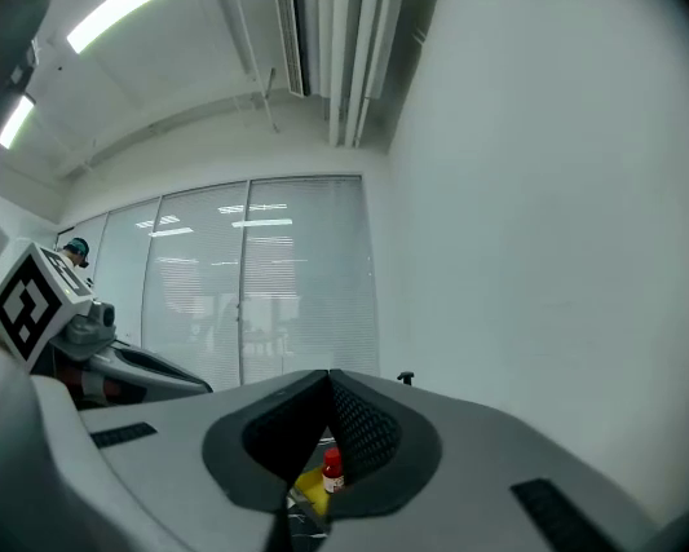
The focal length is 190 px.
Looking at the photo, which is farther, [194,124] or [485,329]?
[194,124]

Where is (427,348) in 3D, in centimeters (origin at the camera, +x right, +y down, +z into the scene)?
(51.4, 44.7, 112.9)

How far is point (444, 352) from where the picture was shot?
954 millimetres

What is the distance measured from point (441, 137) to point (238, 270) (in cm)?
169.0

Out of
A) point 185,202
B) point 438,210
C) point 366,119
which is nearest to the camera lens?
point 438,210

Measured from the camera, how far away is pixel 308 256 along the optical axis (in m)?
1.550

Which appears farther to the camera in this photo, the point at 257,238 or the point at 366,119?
the point at 366,119

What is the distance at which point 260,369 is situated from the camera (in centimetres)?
134.1

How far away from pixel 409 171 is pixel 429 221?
0.516 m

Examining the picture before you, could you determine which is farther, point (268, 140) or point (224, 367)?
point (268, 140)

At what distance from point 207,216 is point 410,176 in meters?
1.787

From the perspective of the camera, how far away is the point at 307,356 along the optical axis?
125.7cm

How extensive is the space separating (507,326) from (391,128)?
6.429 feet

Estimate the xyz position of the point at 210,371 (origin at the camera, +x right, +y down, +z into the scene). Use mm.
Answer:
(-1075, 779, 1289)

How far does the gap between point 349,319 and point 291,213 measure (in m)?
1.017

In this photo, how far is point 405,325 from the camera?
145.1 centimetres

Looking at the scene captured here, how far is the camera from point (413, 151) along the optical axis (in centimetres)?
125.7

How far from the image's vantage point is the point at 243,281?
57.55 inches

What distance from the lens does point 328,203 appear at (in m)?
1.660

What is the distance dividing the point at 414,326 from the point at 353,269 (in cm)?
63.1

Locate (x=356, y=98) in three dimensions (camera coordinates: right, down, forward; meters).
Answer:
(0.111, -1.437, 1.263)

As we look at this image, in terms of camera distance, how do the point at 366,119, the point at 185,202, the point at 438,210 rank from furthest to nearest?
the point at 366,119 > the point at 185,202 > the point at 438,210

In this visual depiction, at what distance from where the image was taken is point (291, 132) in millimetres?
1763
